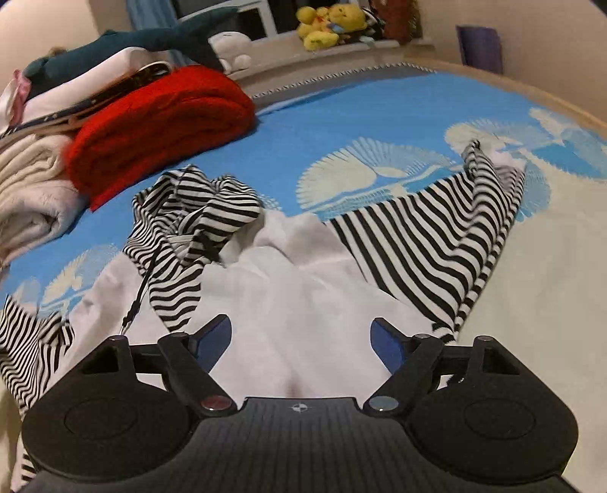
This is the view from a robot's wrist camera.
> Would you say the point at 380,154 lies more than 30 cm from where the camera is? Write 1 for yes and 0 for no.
1
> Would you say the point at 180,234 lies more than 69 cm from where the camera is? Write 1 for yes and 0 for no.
0
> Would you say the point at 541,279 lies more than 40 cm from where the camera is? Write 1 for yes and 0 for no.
0
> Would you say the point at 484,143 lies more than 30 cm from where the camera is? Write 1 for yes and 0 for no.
1
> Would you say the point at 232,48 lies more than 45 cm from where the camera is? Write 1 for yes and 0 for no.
1
